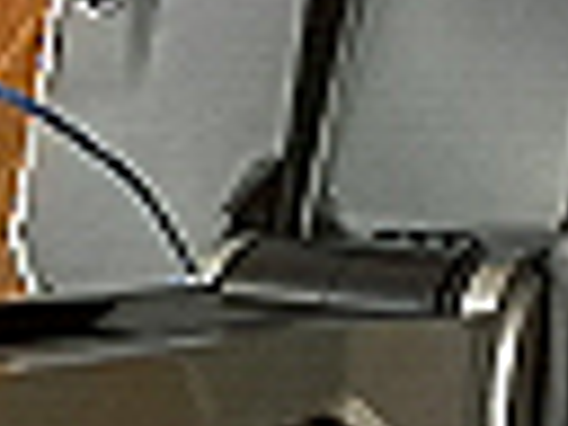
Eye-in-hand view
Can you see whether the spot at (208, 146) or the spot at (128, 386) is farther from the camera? spot at (208, 146)
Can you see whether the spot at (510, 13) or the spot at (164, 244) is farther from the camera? spot at (164, 244)
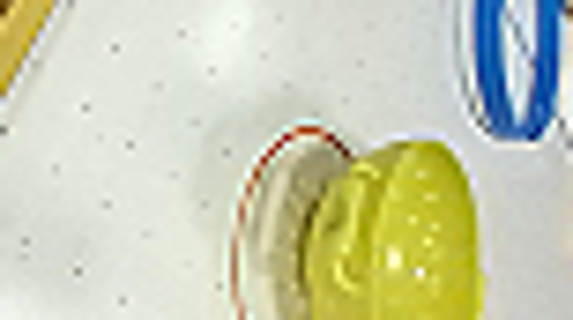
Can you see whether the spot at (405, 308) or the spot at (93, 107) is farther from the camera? spot at (405, 308)
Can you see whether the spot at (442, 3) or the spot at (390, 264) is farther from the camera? spot at (442, 3)
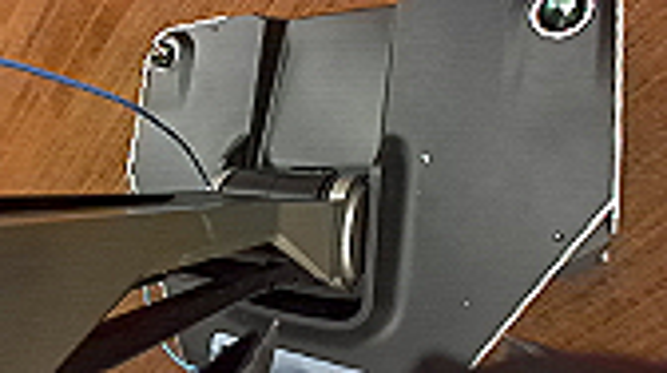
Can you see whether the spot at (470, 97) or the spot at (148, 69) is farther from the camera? spot at (148, 69)
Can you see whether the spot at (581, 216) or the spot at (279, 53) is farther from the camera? spot at (279, 53)
